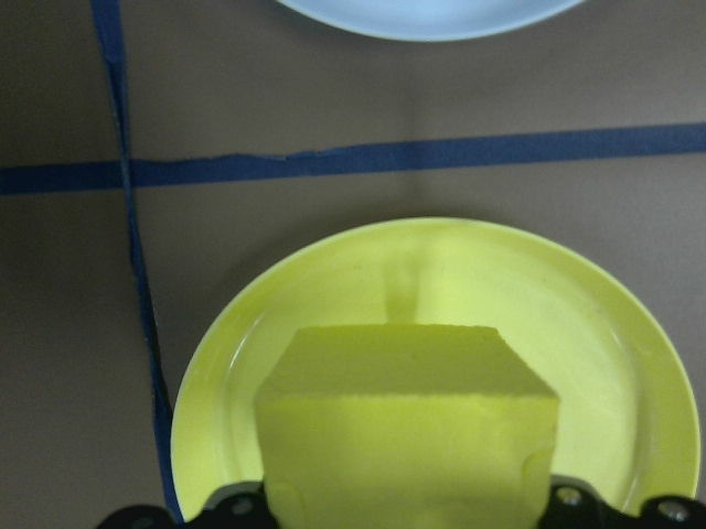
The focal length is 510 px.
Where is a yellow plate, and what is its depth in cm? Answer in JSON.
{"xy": [575, 324], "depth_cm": 19.1}
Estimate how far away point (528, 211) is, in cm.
18.9
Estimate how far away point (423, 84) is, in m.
0.181
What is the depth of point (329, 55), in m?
0.181
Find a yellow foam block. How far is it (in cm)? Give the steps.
Position in the image: (395, 427)
Edge pixels: (257, 426), (556, 426)
Size in the image = 556 - 257 = 299 px
True size ≈ 5.9 cm
Depth = focal length · true size / size in the image = 510 · 5.9 / 299 = 10.1 cm
